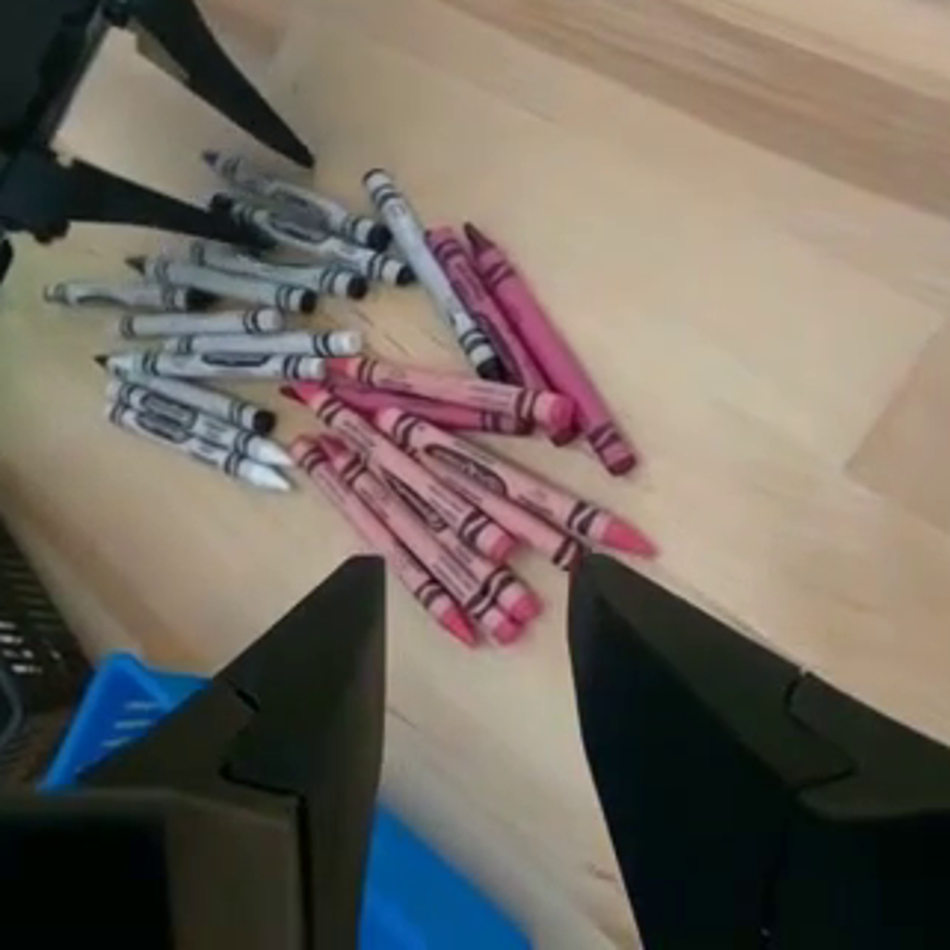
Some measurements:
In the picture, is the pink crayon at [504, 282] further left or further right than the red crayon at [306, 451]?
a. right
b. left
a

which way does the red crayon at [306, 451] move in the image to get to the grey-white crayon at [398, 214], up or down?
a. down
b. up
b

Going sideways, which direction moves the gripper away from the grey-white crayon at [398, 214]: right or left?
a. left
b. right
b

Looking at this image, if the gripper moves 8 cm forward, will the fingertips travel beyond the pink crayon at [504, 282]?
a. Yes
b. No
b

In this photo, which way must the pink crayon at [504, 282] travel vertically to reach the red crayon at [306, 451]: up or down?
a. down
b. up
a

